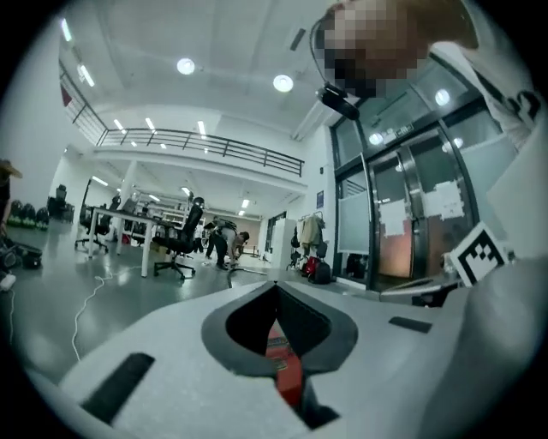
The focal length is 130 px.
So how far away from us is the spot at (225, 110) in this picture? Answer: ~3.78 m
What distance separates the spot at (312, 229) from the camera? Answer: ~2.82 m
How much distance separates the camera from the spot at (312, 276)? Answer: ~2.54 m
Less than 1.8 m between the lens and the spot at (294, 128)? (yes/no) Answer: No
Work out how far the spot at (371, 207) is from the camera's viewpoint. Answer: ~2.16 m
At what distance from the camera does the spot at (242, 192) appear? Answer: ~4.82 m
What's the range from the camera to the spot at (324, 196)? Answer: ~3.25 m
